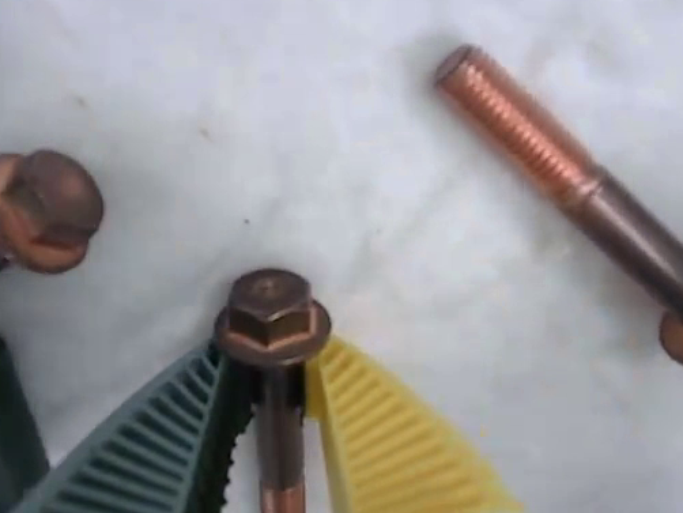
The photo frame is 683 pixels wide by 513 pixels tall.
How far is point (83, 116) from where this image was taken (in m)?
0.104

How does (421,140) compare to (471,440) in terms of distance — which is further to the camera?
(471,440)

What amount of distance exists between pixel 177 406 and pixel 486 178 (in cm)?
6.6

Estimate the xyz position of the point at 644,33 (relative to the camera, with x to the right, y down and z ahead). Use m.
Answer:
(0.049, -0.036, 0.102)

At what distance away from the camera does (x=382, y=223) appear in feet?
0.374

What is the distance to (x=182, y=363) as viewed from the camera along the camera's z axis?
0.107 meters

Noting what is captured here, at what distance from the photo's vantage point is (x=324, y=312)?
0.110m

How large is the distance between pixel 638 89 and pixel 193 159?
0.077 m

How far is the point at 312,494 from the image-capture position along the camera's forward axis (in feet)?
0.455

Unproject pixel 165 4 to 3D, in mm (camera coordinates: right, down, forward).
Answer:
(-28, -41, 97)

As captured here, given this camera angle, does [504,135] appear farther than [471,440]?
No

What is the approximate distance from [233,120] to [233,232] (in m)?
0.021

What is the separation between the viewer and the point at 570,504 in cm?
14.3

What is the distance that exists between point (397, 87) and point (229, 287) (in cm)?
4.9

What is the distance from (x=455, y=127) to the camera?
4.21 inches

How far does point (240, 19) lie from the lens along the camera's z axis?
99mm

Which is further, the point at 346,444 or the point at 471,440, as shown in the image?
the point at 471,440
